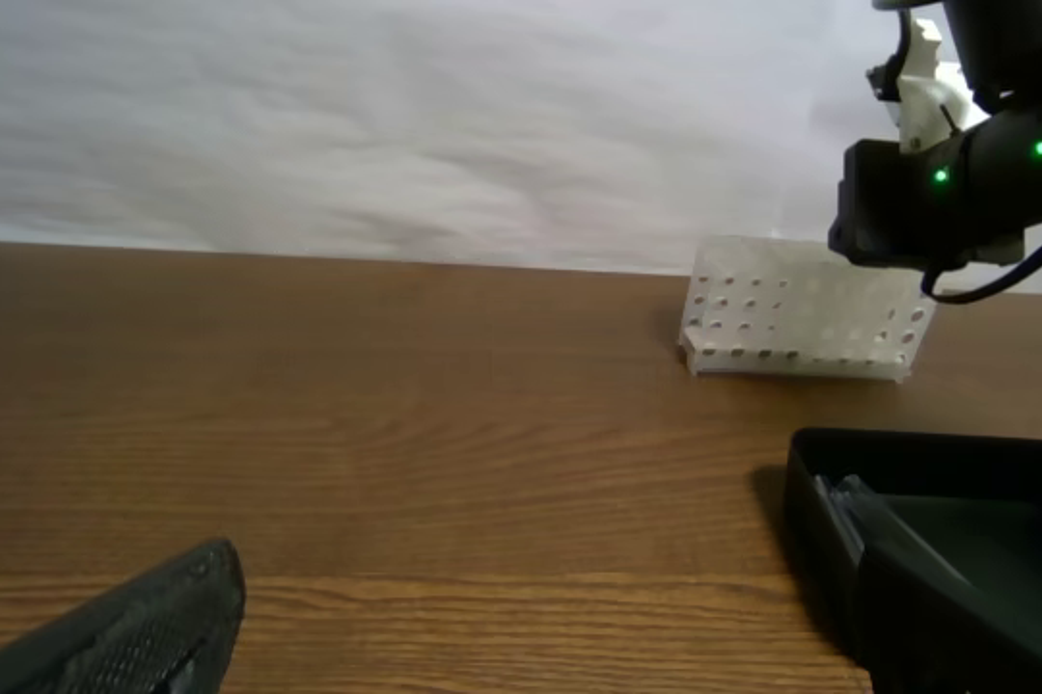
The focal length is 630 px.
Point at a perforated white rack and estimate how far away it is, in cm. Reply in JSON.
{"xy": [797, 315], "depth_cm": 47.0}
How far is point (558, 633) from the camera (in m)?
0.283
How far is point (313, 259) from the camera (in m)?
0.618
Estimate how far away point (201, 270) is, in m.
0.577
